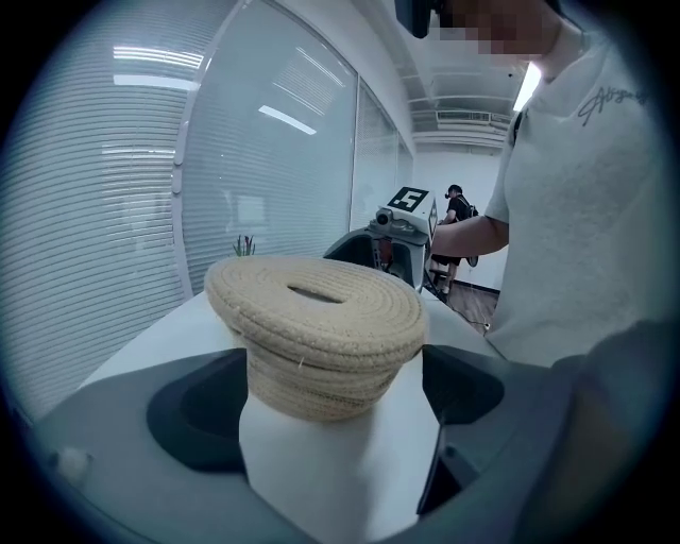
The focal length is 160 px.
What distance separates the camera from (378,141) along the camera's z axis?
136.5 cm

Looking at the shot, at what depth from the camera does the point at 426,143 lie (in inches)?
99.27

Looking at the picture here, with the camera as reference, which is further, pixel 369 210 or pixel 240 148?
pixel 369 210

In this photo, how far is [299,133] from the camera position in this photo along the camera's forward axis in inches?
26.70

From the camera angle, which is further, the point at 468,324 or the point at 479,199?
the point at 479,199

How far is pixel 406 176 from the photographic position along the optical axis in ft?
7.67

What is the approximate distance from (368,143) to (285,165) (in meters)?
0.98

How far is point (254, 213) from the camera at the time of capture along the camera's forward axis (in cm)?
63.0

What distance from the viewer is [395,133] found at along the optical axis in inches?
66.16

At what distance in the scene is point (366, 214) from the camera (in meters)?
1.44

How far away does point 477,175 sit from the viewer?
86.62 inches

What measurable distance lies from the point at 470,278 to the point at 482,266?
35.4 centimetres

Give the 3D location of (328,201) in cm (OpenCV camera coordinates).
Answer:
(-7.3, -45.9, 100.1)

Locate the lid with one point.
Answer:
[316,300]

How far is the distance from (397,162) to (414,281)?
7.924 ft

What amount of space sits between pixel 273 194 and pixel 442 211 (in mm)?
3084

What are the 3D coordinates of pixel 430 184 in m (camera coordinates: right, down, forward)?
(1.762, -1.685, 2.644)

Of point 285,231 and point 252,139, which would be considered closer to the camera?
point 252,139
